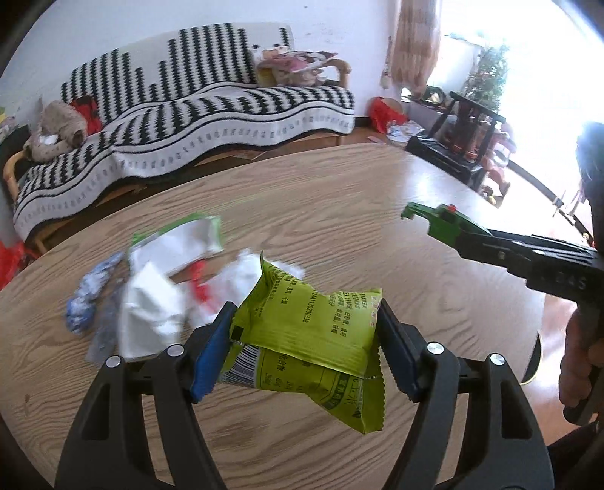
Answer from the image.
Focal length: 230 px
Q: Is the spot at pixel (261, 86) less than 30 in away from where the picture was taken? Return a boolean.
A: false
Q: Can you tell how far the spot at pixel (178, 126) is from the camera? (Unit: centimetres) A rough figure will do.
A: 65
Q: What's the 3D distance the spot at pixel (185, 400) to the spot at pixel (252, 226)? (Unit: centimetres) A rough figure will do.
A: 25
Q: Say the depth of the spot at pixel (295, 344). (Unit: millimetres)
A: 81
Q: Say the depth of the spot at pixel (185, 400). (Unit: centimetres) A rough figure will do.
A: 5
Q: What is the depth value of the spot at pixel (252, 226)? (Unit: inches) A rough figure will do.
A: 12
